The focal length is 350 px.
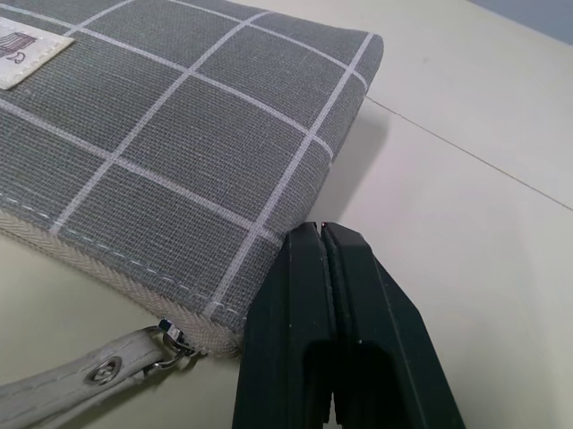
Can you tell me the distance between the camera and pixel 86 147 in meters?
0.087

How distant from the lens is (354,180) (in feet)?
0.473

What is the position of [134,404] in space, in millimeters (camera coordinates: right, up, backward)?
(-32, -41, -75)

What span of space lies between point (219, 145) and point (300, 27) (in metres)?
0.069

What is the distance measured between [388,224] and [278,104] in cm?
6.0

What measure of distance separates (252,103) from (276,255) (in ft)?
0.156

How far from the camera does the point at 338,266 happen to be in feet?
0.245

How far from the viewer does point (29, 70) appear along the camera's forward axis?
0.097 meters

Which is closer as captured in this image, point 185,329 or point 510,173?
point 185,329

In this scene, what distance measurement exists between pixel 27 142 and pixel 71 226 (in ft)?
0.088

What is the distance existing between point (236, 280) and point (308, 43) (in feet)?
0.304

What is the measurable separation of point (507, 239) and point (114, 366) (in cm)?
14.9

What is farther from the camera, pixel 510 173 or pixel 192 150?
pixel 510 173

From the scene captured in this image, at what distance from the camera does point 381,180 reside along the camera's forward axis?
14.9 centimetres

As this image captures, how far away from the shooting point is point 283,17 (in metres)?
0.138

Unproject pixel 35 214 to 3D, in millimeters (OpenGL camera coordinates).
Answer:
(-56, 0, -79)

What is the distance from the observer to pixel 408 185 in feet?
0.496

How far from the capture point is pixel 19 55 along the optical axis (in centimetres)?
10.0

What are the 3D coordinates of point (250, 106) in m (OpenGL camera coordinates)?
(-0.009, 0.032, -0.104)

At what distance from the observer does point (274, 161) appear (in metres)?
0.096

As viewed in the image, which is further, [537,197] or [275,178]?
[537,197]
